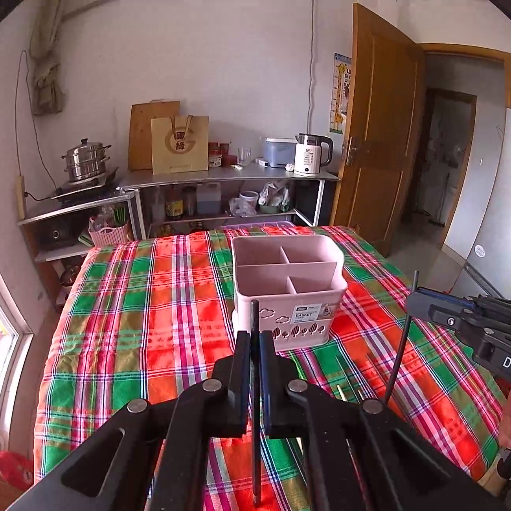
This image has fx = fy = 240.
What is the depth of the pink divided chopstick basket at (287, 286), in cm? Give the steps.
True span ≈ 17.0 cm
Edges: (288, 235), (290, 350)
Apparent span = √((290 - 288)² + (350 - 235)²) = 115 px
Depth = focal length × true span / apparent span = 240 × 17.0 / 115 = 35.5 cm
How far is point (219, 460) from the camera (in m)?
0.209
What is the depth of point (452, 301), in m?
0.122
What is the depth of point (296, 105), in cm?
135.2
